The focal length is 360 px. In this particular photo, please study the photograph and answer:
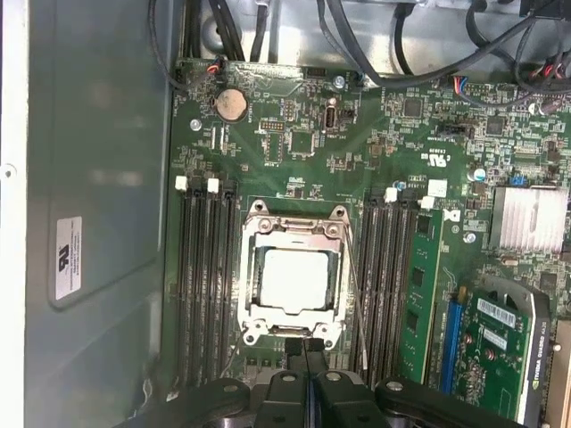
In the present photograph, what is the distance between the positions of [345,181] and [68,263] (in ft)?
0.563

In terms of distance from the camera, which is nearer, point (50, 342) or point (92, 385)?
point (50, 342)

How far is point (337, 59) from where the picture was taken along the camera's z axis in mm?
250

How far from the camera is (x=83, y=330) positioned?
15.0cm

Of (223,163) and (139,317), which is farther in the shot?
(223,163)

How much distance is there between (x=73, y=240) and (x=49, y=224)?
1.7cm

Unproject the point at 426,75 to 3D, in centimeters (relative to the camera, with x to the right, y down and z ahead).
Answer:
(9.4, -9.4, 23.1)

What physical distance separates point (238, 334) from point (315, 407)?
146mm

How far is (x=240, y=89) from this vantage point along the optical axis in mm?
238

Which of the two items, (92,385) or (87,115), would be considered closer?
(87,115)

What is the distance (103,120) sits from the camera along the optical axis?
0.154m

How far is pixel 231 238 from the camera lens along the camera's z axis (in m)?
0.243

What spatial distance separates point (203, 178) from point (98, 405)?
14.3 cm

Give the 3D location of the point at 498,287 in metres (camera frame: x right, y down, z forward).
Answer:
(0.128, 0.042, 0.209)

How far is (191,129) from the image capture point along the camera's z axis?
24.0 centimetres

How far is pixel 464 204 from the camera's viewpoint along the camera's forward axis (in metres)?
0.246

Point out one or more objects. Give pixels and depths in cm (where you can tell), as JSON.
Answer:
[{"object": "cpu cover", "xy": [293, 230], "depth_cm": 23.9}, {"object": "silver heatsink", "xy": [526, 219], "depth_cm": 23.6}, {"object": "thin wire locking lever", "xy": [359, 316]}, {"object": "green card", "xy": [500, 339], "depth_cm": 19.9}]

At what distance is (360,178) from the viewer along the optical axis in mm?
244
